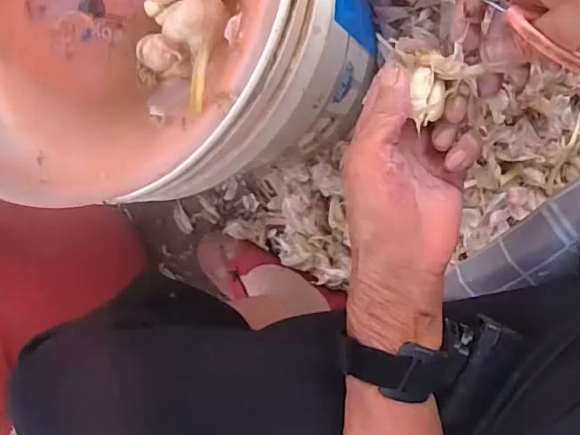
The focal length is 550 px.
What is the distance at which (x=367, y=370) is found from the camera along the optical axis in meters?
0.288

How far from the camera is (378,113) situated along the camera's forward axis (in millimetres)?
282

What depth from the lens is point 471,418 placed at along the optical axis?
0.992ft

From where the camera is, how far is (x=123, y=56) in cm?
43.0

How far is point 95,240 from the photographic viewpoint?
2.512ft

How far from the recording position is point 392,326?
283mm

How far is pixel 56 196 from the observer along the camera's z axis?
13.66 inches

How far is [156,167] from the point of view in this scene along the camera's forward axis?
0.344 metres

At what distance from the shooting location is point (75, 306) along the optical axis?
26.82 inches
